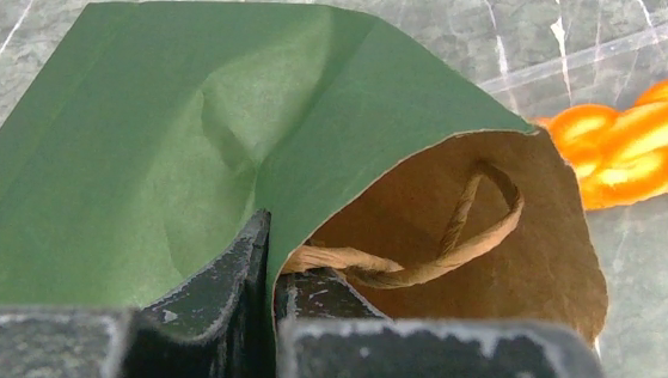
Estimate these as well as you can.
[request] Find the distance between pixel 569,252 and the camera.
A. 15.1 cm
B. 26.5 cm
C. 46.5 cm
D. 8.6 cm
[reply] A.
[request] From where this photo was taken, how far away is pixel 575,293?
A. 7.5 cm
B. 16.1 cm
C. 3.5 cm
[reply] B.
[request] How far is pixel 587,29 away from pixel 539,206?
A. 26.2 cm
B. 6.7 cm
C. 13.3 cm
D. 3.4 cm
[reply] A.
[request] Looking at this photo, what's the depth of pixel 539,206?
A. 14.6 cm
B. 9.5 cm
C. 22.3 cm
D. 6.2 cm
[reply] A.
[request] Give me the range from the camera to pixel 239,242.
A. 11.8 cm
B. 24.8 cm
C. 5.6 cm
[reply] A.
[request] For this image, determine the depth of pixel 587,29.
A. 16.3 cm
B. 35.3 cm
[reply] B.
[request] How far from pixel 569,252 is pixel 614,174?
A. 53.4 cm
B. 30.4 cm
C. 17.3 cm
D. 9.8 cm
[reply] C.
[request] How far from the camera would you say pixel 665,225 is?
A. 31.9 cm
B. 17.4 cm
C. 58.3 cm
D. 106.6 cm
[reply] A.
